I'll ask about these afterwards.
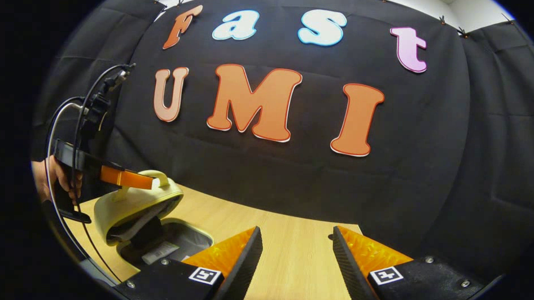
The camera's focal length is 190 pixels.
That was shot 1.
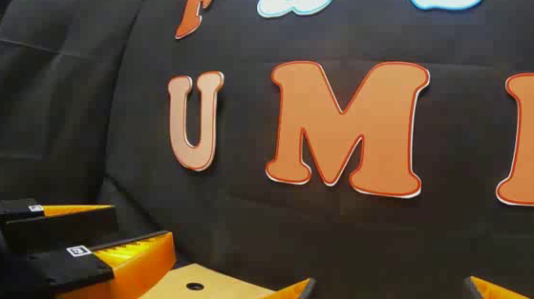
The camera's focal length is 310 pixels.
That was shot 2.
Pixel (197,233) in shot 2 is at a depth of 37.1 in.
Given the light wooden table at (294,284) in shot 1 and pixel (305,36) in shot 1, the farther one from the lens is pixel (305,36) in shot 1.
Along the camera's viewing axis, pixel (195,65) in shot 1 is 28.7 in out.
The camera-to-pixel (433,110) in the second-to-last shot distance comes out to 19.2 in.
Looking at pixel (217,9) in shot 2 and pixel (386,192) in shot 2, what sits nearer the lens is pixel (386,192) in shot 2.
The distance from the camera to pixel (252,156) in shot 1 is 29.4 in.
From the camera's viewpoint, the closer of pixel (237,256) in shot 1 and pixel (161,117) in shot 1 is pixel (237,256) in shot 1.
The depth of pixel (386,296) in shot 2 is 24.1 in.
